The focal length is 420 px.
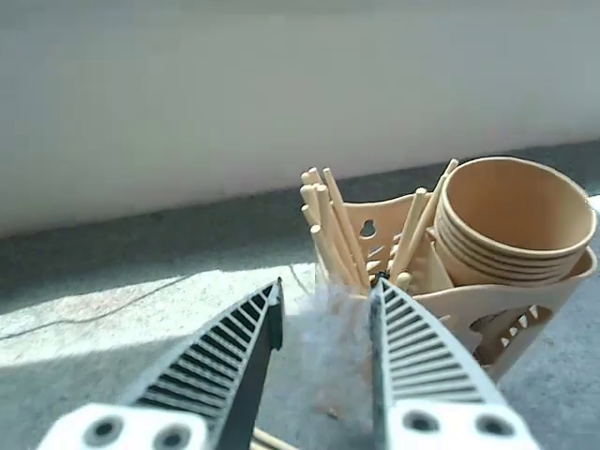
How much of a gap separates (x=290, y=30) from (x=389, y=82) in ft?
0.42

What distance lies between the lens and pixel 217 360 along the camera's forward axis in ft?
0.32

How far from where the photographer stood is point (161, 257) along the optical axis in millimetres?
441

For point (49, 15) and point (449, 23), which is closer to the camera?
point (49, 15)

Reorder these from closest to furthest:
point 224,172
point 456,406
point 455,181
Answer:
point 456,406 → point 455,181 → point 224,172

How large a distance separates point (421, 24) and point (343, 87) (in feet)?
0.31

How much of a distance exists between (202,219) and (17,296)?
19.2cm

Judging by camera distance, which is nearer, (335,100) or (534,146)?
(335,100)

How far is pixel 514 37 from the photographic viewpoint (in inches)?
17.99

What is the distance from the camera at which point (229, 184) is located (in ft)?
1.63

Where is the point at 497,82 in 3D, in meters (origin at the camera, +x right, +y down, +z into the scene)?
(0.230, -0.166, 0.494)

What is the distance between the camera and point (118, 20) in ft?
1.13

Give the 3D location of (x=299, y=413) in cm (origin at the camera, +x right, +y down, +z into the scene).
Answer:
(0.0, 14.4, 32.3)

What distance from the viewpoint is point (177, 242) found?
45.7cm

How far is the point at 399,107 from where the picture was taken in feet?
1.59

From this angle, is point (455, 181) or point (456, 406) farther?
point (455, 181)

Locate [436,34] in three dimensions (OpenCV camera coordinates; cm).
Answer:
(13.8, -19.4, 43.1)

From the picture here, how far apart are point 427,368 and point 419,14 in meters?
0.41

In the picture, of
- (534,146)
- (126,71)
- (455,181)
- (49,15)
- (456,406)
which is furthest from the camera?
(534,146)

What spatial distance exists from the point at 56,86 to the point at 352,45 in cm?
27.3

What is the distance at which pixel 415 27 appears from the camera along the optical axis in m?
0.42

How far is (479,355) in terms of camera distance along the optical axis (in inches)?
11.46

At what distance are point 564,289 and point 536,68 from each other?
371mm
